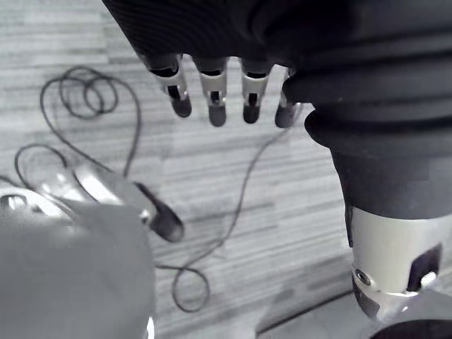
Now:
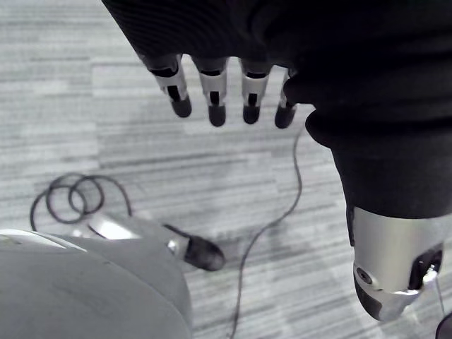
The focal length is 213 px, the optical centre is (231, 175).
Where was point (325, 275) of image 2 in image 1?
[318, 181]
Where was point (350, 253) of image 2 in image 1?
hidden
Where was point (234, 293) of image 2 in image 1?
[239, 190]
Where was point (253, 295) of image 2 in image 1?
[256, 193]
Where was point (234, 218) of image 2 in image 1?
[241, 125]
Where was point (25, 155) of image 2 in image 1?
[29, 42]
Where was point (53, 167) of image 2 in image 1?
[60, 58]
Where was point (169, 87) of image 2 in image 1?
on the gripper
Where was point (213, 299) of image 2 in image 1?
[222, 193]
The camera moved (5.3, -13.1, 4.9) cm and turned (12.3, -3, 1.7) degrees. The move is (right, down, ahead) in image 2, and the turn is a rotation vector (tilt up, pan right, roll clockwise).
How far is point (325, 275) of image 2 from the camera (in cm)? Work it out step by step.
Same point in image 1: (318, 181)
Lens distortion: small
Without the rotation = (318, 181) rotated by (-12.3, 3, -1.7) degrees = (335, 226)
Parallax in y = 226 - 275 = -49 px
Pixels from centre = 226 - 175 = 51 px
Depth = (focal length × move down - pixels from centre × move ahead) / parallax = (213 × (-13.1) - 51 × 4.9) / (-49) = (-2790.3 - 249.9) / (-49) = -3040.2 / (-49) = 62.0 cm
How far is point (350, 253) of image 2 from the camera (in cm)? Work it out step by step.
Same point in image 1: hidden, so can't triangulate
Estimated depth ≈ 65.1 cm
